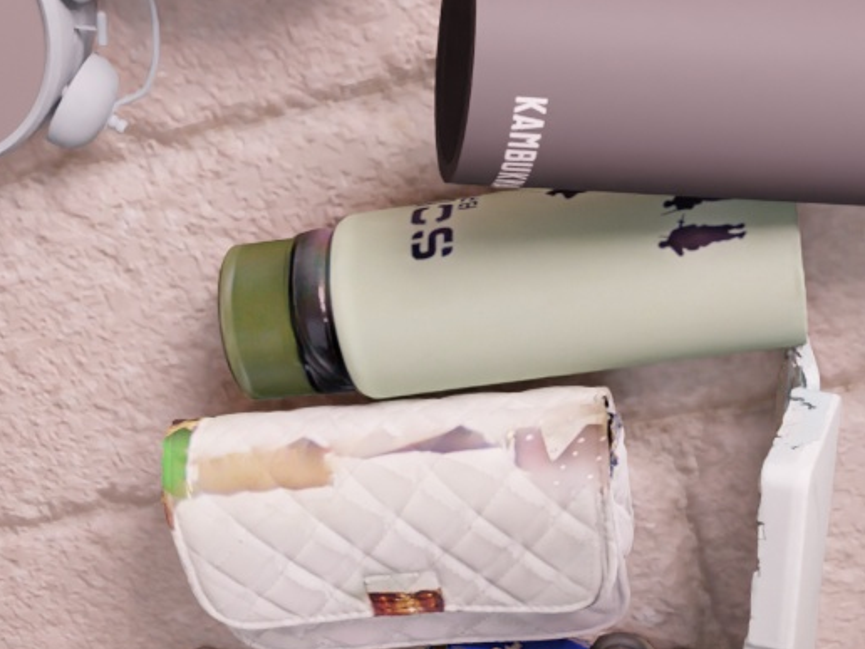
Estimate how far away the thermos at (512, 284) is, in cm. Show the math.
Opposite edges: (219, 325), (801, 251)
Actual size across the view ≈ 23.6 cm
Size in pixels = √((801 - 219)² + (325 - 251)²) = 587 px
Focal length ≈ 1540 px
Depth = focal length · actual size / size in pixels = 1540 · 23.6 / 587 = 61.9 cm
